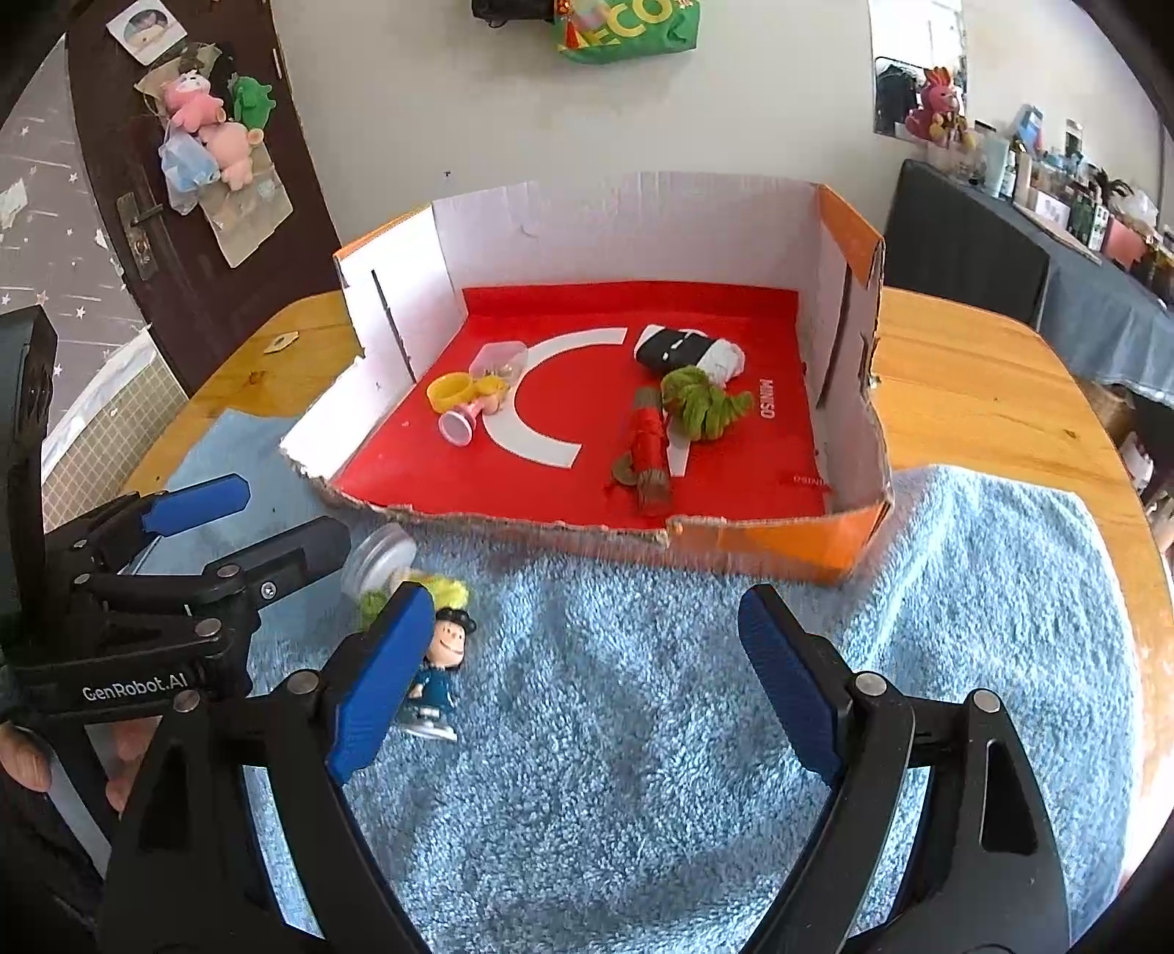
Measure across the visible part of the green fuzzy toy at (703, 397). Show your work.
Physical size ~ 3.7 cm
Endpoints: (678, 368), (728, 425)
Size in pixels = sqrt((728 - 678)**2 + (425 - 368)**2) = 76 px
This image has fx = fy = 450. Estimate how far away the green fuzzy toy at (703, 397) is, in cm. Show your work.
Depth = focal length * physical size / size in pixels = 450 * 3.7 / 76 = 21.9 cm
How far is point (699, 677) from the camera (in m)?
0.15
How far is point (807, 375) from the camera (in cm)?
24.3
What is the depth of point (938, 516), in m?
0.15
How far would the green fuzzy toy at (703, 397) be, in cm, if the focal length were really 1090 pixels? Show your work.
Depth = focal length * physical size / size in pixels = 1090 * 3.7 / 76 = 53.1 cm
